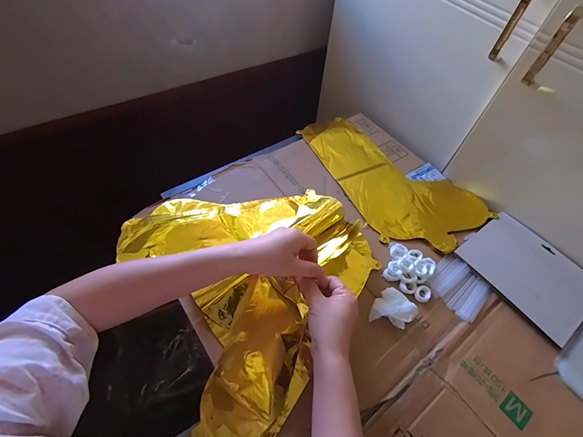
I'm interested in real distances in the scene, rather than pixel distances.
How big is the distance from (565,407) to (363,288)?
30.4 cm

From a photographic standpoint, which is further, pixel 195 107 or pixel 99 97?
pixel 195 107

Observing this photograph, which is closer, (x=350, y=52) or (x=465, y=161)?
(x=465, y=161)

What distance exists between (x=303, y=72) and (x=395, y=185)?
62.2 centimetres

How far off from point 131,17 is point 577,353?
3.393 ft

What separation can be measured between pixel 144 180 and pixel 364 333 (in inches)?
38.55

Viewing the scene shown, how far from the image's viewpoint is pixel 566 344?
0.46 meters

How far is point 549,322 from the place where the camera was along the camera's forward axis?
1.554ft

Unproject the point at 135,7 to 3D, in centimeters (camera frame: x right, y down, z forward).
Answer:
(-33.4, -45.1, 64.7)

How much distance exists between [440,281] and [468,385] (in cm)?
15.0

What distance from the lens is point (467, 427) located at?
389mm

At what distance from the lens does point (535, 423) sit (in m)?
0.40

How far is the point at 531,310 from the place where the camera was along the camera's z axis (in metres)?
0.48

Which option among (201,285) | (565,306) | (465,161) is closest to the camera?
(201,285)

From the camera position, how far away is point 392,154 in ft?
2.26

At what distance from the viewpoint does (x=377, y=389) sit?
408 mm

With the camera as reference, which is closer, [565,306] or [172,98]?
[565,306]

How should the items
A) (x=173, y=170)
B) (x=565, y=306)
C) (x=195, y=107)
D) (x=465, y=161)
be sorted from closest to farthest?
(x=565, y=306) → (x=465, y=161) → (x=195, y=107) → (x=173, y=170)

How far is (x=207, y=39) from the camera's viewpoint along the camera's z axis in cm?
81.3

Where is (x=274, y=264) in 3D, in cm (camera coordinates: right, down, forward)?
(-2.1, 5.7, 37.4)

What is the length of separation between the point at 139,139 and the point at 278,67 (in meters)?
0.51

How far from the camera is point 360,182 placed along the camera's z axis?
0.62 meters

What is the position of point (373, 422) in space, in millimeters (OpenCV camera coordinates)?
(105, 262, 389)
